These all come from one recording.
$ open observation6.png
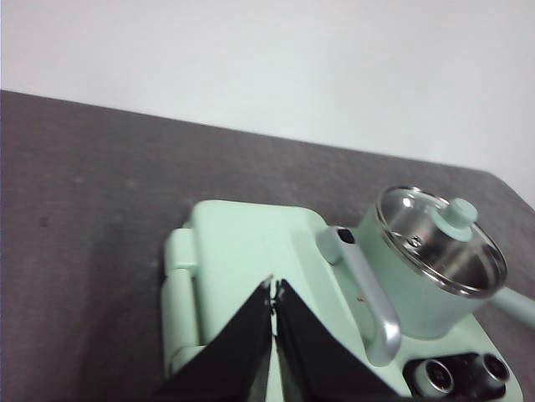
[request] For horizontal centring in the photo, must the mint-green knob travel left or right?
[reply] left
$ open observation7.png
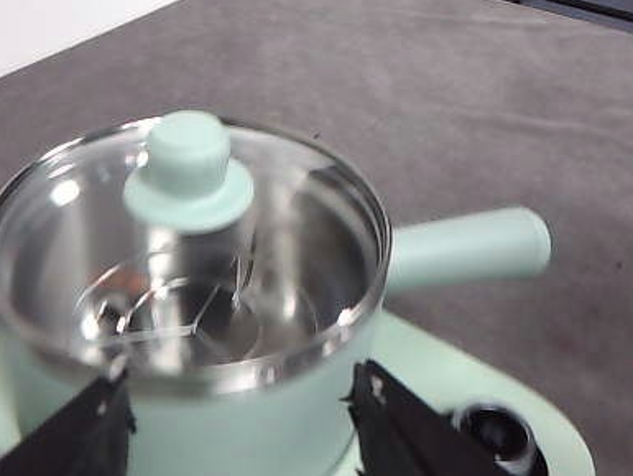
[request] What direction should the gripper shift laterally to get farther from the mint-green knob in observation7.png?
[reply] right
